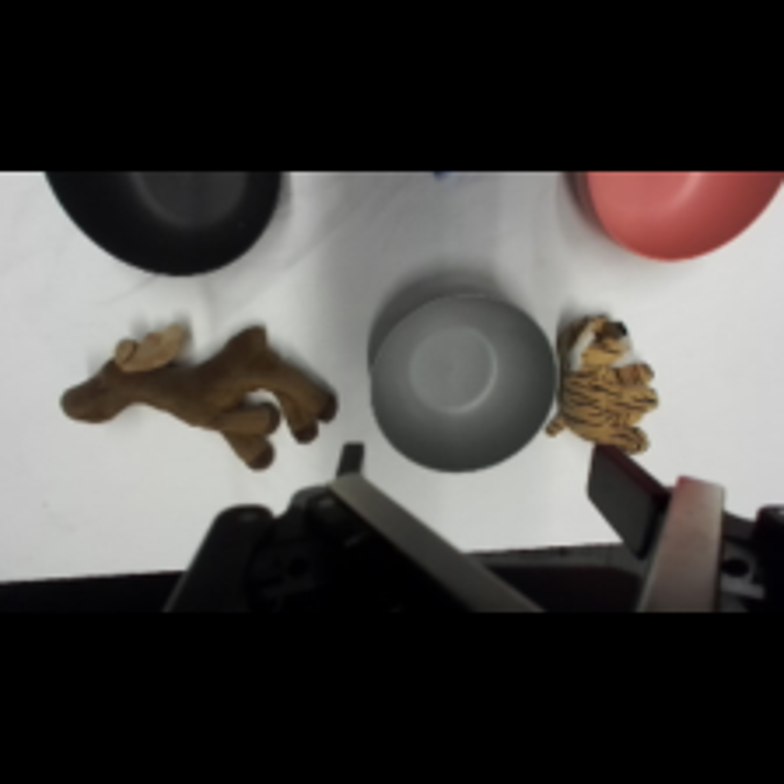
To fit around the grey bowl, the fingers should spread 17.3 cm.
